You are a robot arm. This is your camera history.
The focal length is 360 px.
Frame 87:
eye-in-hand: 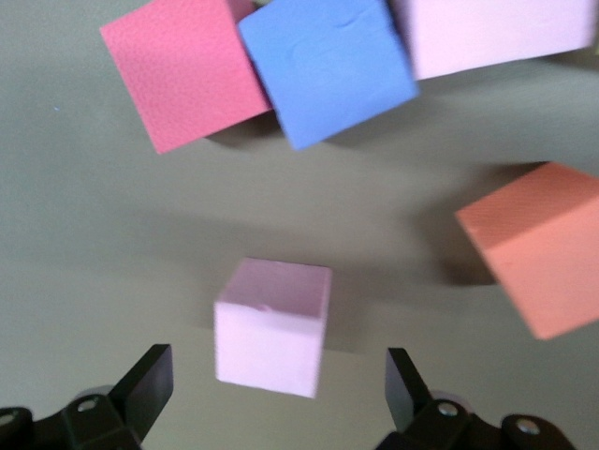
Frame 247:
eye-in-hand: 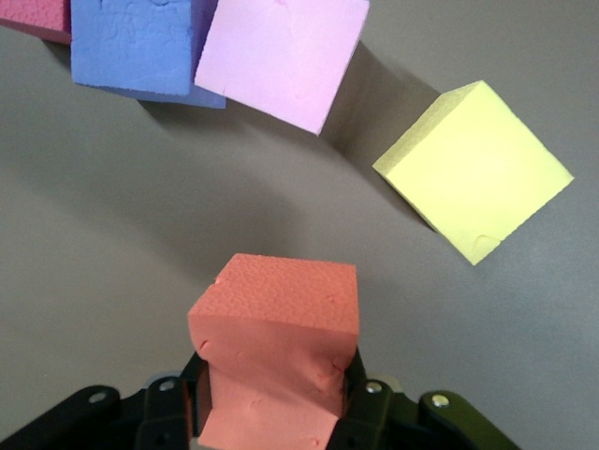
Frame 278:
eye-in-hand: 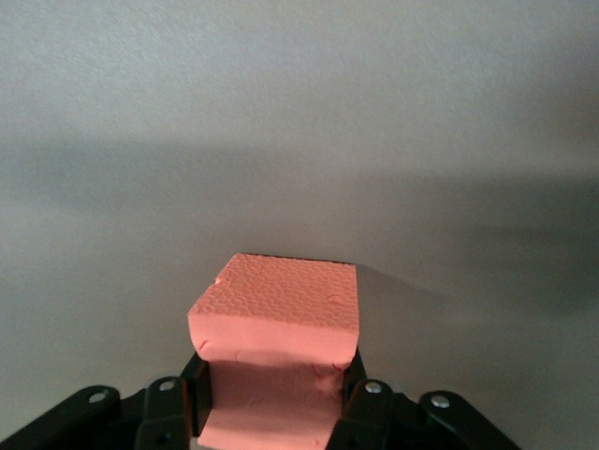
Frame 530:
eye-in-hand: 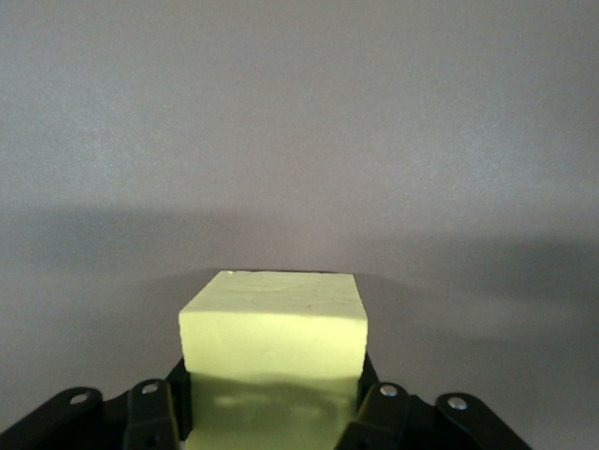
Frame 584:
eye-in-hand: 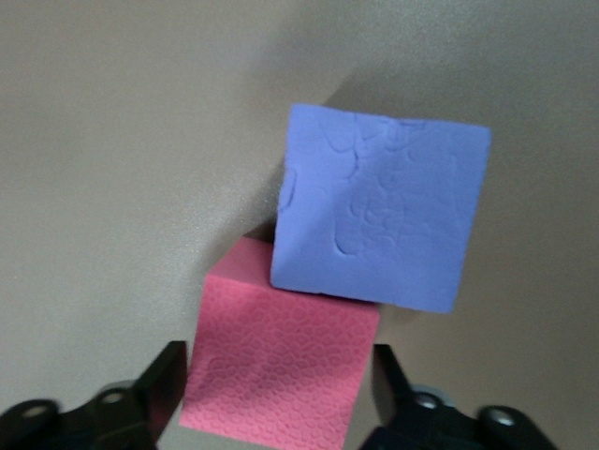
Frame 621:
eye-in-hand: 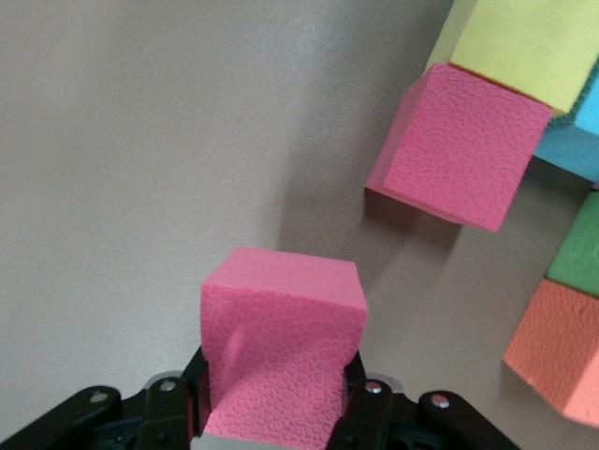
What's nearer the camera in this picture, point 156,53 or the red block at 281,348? the red block at 281,348
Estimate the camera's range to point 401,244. approx. 22.7 centimeters
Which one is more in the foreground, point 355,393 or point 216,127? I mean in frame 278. point 355,393
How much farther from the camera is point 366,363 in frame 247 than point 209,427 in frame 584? 13.2 centimeters
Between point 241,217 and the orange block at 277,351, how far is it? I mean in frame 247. approx. 12.9 centimeters
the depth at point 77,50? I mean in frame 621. approx. 21.9 centimeters
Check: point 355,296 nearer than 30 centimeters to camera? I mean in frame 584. yes
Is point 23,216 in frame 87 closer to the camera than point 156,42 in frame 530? no
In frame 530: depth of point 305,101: approx. 18.3 centimeters
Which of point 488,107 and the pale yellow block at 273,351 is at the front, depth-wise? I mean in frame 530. the pale yellow block at 273,351
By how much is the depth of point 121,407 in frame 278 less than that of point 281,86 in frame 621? 10.9 centimeters
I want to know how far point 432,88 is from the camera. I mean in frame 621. approx. 16.0 centimeters
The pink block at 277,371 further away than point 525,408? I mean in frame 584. no
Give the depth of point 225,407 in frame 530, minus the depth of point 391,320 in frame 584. -5.7 centimeters
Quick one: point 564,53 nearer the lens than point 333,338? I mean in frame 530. no
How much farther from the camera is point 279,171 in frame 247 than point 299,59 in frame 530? 5.4 centimeters
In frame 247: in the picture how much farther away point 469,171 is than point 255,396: approx. 3.1 centimeters
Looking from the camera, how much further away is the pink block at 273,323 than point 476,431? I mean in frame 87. approx. 10.7 centimeters
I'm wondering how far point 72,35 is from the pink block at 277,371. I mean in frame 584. approx. 17.0 centimeters
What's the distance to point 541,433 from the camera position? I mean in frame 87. approx. 9.2 centimeters
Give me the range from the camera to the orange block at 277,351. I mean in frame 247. approx. 13.0 centimeters
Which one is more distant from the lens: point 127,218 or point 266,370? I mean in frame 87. point 127,218
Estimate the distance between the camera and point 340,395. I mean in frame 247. approx. 13.4 centimeters
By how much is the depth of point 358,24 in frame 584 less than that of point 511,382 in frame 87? 11.2 centimeters
